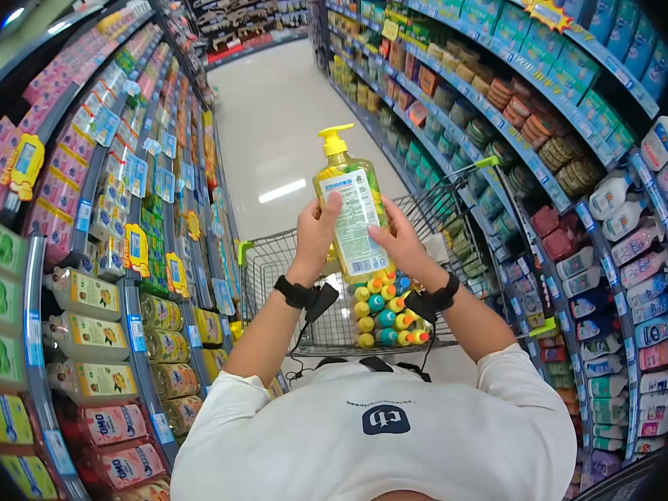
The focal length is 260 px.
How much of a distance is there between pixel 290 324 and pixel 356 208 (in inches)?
8.18

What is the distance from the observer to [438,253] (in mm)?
834

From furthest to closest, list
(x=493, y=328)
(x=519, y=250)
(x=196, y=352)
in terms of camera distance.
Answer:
(x=519, y=250), (x=196, y=352), (x=493, y=328)

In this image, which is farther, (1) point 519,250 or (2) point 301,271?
(1) point 519,250

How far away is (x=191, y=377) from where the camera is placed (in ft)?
2.15

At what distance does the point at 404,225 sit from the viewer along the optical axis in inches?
15.46

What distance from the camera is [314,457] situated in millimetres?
178

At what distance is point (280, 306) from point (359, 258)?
14.2cm

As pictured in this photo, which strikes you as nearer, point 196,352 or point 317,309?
point 317,309

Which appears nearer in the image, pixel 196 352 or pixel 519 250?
pixel 196 352

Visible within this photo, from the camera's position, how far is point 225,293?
121.4cm

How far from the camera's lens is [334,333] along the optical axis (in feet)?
5.81

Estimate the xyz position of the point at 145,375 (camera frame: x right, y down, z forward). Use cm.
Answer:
(-46.5, 31.2, 45.2)

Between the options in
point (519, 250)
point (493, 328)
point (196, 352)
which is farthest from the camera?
point (519, 250)

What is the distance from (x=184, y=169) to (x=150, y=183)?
41.0cm

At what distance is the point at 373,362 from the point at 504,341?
294 millimetres

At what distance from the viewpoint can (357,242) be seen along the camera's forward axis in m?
0.38

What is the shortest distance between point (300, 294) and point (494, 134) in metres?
1.10

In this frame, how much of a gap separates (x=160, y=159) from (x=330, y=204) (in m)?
1.08

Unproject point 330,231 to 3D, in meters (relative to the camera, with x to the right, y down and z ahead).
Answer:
(-0.006, -0.027, 0.370)

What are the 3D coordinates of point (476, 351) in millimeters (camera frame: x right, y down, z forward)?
(253, 180, 379)

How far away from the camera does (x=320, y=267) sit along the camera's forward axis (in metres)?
0.39

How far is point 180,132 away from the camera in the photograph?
128.9cm
